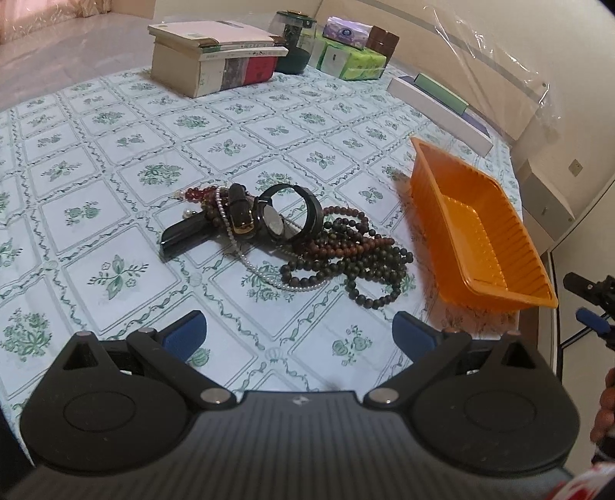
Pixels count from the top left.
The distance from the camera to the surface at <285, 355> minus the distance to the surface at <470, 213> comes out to -0.23m.
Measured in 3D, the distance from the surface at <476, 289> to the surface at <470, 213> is 0.26m.
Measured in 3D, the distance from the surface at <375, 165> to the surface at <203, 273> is 0.32m.
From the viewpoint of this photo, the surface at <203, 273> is 0.22m away.
